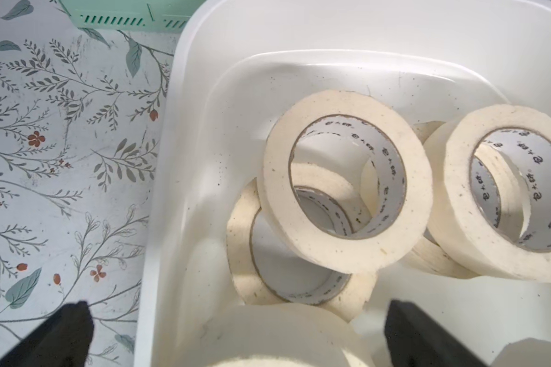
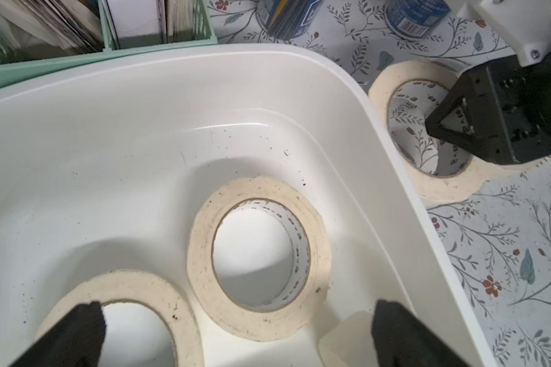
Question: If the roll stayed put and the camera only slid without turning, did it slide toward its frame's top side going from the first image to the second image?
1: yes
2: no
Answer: 1

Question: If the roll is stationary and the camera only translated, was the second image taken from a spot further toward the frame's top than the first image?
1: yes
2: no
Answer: 1

